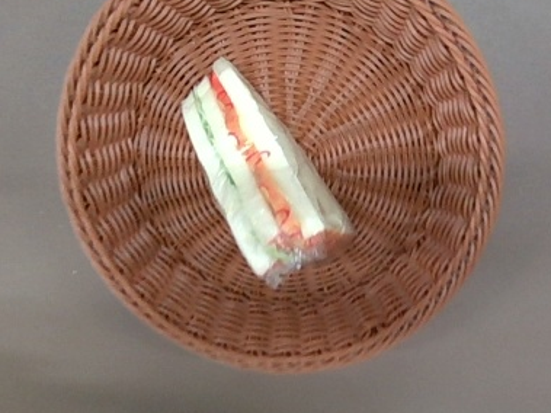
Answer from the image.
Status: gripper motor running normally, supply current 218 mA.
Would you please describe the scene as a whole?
A round, reddish-brown woven basket rests on a plain grey surface and is viewed from above. Inside it lies a sandwich in clear wrapping, with white bread and visible layers of red, orange and green. Nothing else is in the basket.

Is the sandwich seen at (260,175) farther from the camera than point (535,329), or is it the other way around? Return JSON.
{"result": "point (535,329)"}

Compute the norm of the vector from the sandwich seen at (260,175) to the basket seen at (432,60). Answer in centimetres. Return JSON.
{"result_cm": 13.9}

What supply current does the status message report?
The reported supply current is 218 mA.

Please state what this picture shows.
The picture shows a wrapped sandwich lying in a round, brown woven basket.

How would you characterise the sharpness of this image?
Slightly soft and low in resolution.

